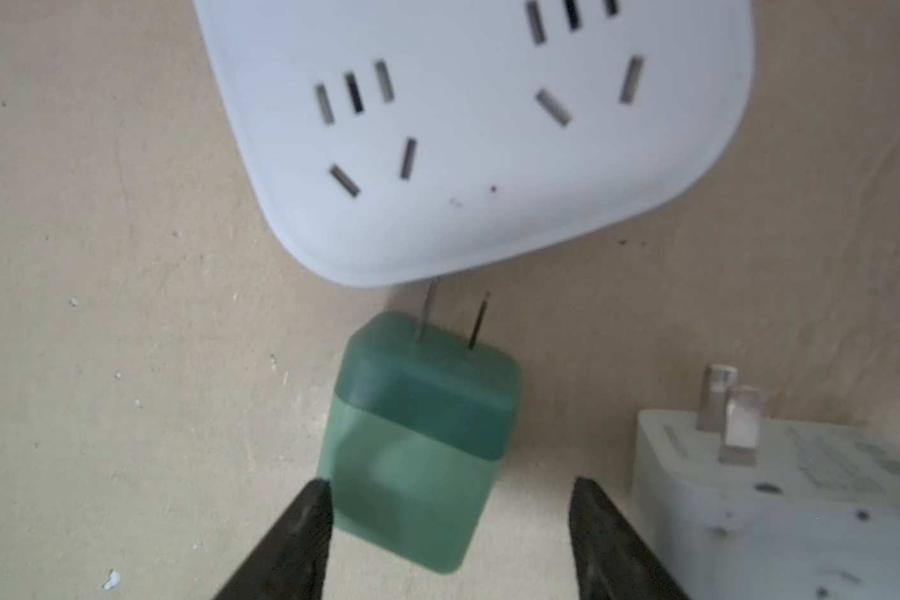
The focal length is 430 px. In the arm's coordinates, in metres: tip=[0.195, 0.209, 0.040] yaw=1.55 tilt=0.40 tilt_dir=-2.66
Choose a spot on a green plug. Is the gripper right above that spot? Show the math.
Green plug: pixel (416, 439)
Going straight down, the gripper lands at: (448, 507)
Gap right in the picture ≈ -0.007 m
Gap up in the picture ≈ 0.016 m
Picture right, in the arm's axes = (cos(yaw), sin(yaw)) = (cos(1.55), sin(1.55)) = (0.021, 1.000)
Picture up, in the arm's axes = (-sin(yaw), cos(yaw)) = (-1.000, 0.021)
Move = gap right × picture right + gap up × picture up = -0.007 × (0.021, 1.000) + 0.016 × (-1.000, 0.021) = (-0.016, -0.007) m
Goal = tip + move = (0.195, 0.209) + (-0.016, -0.007) = (0.179, 0.202) m
Length of the move = √((-0.016)² + (-0.007)²) = 0.017 m
Lined up (within 0.02 m)? 0.017 < 0.02, so yes
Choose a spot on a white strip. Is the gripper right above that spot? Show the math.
White strip: pixel (463, 74)
Going straight down, the gripper lands at: (448, 507)
Gap right in the picture ≈ 0.004 m
Gap up in the picture ≈ 0.084 m
Picture right, in the arm's axes = (cos(yaw), sin(yaw)) = (cos(1.55), sin(1.55)) = (0.021, 1.000)
Picture up, in the arm's axes = (-sin(yaw), cos(yaw)) = (-1.000, 0.021)
Move = gap right × picture right + gap up × picture up = 0.004 × (0.021, 1.000) + 0.084 × (-1.000, 0.021) = (-0.084, 0.006) m
Goal = tip + move = (0.195, 0.209) + (-0.084, 0.006) = (0.111, 0.215) m
Length of the move = √((-0.084)² + 0.006²) = 0.084 m
Lined up (within 0.02 m)? 0.084 ≥ 0.02, so no
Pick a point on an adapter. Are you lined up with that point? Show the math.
Adapter: pixel (775, 504)
Going straight down, the gripper lands at: (448, 507)
Gap right in the picture ≈ 0.063 m
Gap up in the picture ≈ 0.010 m
Picture right, in the arm's axes = (cos(yaw), sin(yaw)) = (cos(1.55), sin(1.55)) = (0.021, 1.000)
Picture up, in the arm's axes = (-sin(yaw), cos(yaw)) = (-1.000, 0.021)
Move = gap right × picture right + gap up × picture up = 0.063 × (0.021, 1.000) + 0.010 × (-1.000, 0.021) = (-0.009, 0.063) m
Goal = tip + move = (0.195, 0.209) + (-0.009, 0.063) = (0.186, 0.272) m
Length of the move = √((-0.009)² + 0.063²) = 0.064 m
Lined up (within 0.02 m)? 0.064 ≥ 0.02, so no
